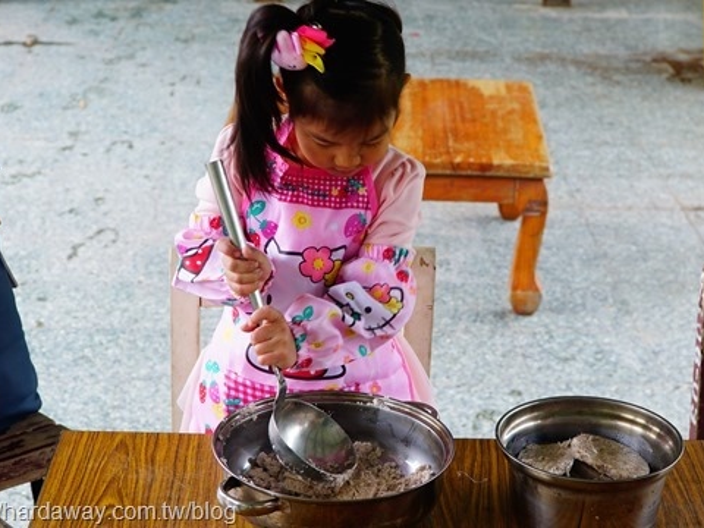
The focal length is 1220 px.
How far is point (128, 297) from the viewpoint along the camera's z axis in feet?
12.0

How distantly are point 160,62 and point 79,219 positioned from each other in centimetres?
187

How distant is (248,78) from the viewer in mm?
1710

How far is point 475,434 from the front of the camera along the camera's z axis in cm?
302

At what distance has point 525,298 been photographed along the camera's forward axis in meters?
3.60

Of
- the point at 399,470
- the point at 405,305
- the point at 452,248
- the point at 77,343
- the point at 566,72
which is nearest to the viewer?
the point at 399,470

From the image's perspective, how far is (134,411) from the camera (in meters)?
3.09

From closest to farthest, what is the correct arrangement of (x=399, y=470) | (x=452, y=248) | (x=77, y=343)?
(x=399, y=470) → (x=77, y=343) → (x=452, y=248)

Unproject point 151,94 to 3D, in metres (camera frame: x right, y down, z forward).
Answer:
(-0.88, -0.74, 5.39)

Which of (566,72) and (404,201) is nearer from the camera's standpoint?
(404,201)

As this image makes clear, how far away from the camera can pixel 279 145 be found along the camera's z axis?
1.79 meters

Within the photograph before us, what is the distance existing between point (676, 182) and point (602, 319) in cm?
119

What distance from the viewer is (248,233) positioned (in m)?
1.91

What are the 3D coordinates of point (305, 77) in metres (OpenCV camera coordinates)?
(-0.06, -0.26, 1.68)

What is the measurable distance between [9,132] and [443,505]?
3747mm

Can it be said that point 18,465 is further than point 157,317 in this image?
No

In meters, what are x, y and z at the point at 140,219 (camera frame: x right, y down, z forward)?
(-0.72, -0.15, 4.17)

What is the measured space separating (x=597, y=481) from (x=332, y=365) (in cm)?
65

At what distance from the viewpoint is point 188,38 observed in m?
6.22

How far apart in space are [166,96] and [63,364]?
91.3 inches

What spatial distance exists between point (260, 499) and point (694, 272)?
111 inches

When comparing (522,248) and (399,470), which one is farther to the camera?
(522,248)

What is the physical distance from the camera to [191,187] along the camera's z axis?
14.5 ft
